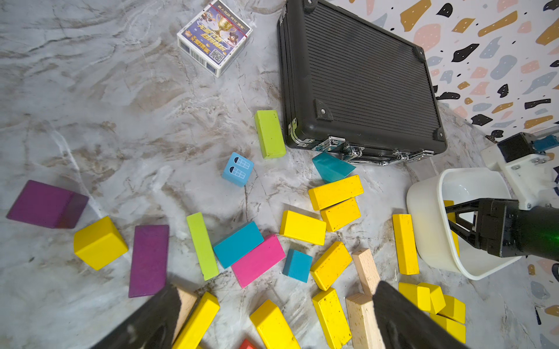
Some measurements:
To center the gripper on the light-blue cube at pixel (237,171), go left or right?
left
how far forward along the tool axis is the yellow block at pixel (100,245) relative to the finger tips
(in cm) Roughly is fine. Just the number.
7
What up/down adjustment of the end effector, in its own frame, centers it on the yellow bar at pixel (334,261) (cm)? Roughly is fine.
12 down
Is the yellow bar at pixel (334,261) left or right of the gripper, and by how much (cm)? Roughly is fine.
8 to the right
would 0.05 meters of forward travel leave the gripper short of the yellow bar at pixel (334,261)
Yes.
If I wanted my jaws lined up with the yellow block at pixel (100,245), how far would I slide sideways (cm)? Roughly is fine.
15 to the left
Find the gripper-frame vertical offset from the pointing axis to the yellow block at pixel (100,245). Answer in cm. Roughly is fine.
4 down
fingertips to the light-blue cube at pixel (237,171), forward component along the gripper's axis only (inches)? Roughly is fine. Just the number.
6
